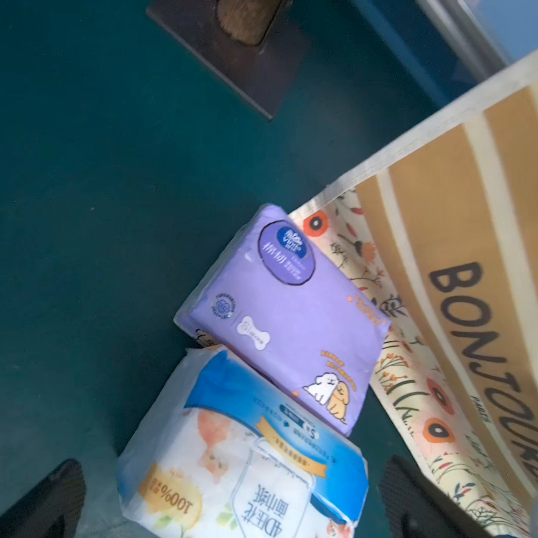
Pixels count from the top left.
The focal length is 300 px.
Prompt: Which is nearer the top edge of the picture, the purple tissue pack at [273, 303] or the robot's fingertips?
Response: the purple tissue pack at [273, 303]

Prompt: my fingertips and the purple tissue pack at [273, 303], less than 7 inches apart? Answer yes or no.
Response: yes

